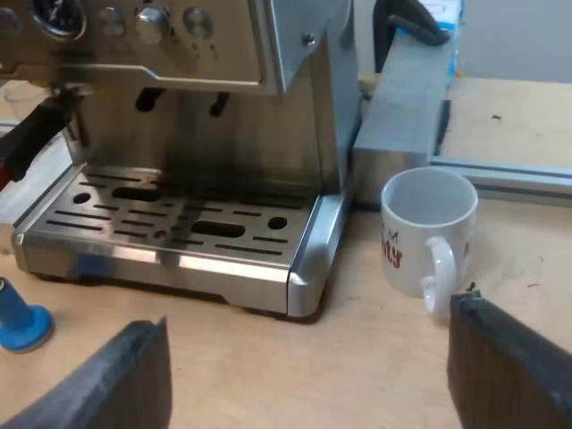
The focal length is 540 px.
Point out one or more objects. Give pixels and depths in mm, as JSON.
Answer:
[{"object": "aluminium rail", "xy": [509, 174], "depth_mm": 584}, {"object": "white mug", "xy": [427, 234], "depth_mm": 451}, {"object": "blue tamper", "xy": [20, 323], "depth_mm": 507}]

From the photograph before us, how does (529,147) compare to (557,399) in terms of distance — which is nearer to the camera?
(557,399)

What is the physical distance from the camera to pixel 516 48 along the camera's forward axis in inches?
41.87

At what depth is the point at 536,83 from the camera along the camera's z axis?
77.7 cm

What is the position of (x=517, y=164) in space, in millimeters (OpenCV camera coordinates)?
(243, -64, 596)

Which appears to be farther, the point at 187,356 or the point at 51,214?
the point at 51,214

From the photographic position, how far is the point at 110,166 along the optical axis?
2.050ft

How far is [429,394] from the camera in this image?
1.441ft

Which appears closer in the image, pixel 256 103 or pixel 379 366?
pixel 379 366

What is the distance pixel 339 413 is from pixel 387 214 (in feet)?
0.55

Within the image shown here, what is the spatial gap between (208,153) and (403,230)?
227 millimetres

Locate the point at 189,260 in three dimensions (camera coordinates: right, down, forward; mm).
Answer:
(-97, 34, 503)

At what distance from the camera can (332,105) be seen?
0.50m

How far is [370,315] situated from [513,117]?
37.9 cm

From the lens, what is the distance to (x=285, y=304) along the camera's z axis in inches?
19.12

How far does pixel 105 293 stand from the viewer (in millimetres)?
560

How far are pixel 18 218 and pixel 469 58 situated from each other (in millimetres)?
878

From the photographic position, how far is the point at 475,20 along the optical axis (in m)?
1.04
